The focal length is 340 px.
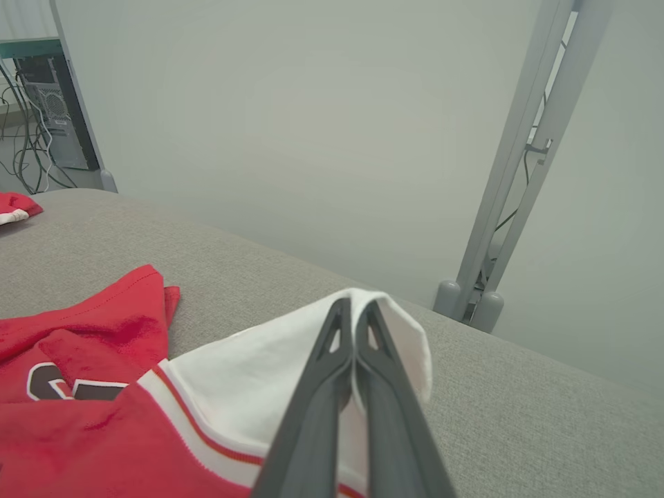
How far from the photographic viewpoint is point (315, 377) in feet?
0.235

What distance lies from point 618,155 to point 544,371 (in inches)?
12.31

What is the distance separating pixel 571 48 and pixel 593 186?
0.568 feet

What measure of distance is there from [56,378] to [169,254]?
0.685ft

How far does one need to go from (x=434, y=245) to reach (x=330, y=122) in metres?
0.275

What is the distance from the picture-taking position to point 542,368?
29.1 cm

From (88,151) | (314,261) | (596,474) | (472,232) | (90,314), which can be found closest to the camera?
(596,474)

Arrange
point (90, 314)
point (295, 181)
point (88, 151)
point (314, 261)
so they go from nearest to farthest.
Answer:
point (90, 314) → point (295, 181) → point (314, 261) → point (88, 151)

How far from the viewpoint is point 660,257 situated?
1.399ft

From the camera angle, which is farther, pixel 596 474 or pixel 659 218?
pixel 659 218

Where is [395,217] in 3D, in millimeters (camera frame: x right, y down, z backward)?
(113, -55, -608)

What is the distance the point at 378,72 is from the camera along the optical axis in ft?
1.706

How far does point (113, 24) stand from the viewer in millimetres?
733

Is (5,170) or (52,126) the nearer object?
(52,126)

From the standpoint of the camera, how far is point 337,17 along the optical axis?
518 millimetres

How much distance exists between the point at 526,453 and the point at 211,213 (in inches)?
31.38

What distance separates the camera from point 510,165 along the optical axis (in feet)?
1.595

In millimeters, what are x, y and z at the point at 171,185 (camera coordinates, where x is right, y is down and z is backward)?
(-399, -155, -879)

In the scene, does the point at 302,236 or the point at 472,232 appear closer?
the point at 472,232

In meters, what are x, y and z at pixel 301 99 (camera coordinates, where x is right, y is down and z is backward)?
(-0.050, -0.253, -0.602)

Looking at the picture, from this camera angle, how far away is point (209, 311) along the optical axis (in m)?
0.315

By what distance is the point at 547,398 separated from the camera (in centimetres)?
25.8

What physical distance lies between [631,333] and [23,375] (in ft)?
2.332
